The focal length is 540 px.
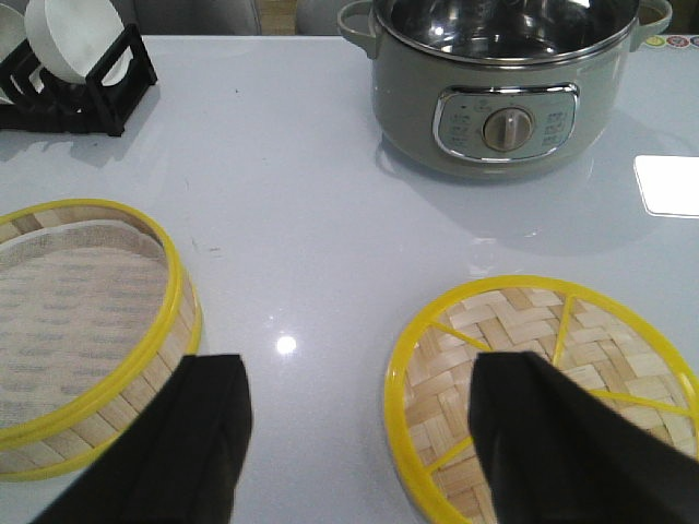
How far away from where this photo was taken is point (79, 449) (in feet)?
1.207

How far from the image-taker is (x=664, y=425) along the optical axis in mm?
354

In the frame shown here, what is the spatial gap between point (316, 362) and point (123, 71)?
440mm

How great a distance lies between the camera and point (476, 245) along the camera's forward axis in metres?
0.494

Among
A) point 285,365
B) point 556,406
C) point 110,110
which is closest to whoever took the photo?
point 556,406

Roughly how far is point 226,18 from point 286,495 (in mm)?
677

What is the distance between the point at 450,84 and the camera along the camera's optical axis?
17.77 inches

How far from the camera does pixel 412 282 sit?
47.1cm

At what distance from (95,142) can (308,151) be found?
25.3 centimetres

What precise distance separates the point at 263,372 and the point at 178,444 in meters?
0.352

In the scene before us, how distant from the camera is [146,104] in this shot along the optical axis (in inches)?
26.52

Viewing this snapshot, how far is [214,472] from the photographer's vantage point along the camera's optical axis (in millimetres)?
82

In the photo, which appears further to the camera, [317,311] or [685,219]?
[685,219]

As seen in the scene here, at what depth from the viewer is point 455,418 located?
0.360m

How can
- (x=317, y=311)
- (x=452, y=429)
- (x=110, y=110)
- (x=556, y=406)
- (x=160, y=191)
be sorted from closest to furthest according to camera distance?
(x=556, y=406)
(x=452, y=429)
(x=317, y=311)
(x=160, y=191)
(x=110, y=110)

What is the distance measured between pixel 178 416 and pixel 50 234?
0.459 m

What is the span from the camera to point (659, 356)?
1.277ft

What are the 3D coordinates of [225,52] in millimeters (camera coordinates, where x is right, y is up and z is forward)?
(-164, 269, 739)

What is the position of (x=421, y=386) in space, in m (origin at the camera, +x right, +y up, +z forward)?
(0.053, -0.098, 0.383)

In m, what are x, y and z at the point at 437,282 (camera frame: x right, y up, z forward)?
(0.080, -0.029, 0.470)

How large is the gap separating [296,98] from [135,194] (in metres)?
0.225

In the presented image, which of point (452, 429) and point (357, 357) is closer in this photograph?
point (452, 429)

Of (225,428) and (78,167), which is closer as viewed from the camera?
(225,428)
